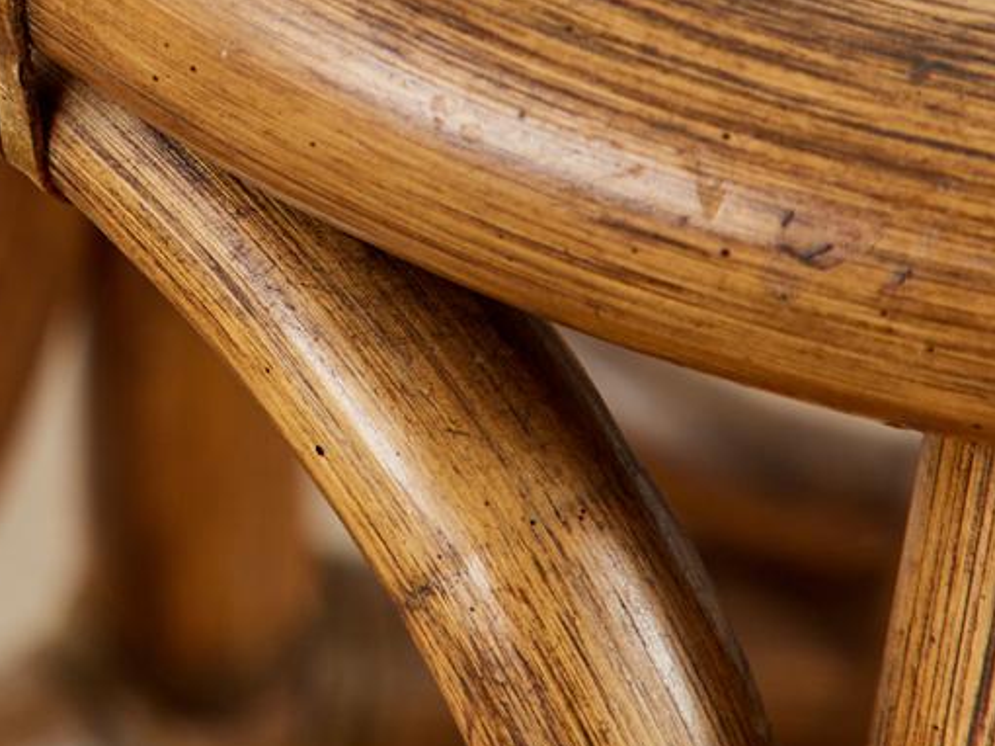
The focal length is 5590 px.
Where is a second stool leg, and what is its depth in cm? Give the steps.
Location: (188, 506)
Edges: (114, 250), (233, 700)
Size in the image = sqrt((233 - 114)^2 + (700 - 250)^2) = 465 px
True size ≈ 6.7 cm
Distance from the camera = focal length * true size / size in the image = 5590 * 6.7 / 465 = 80.5 cm
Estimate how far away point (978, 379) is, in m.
0.475
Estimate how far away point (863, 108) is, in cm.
47.5
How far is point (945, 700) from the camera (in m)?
0.511
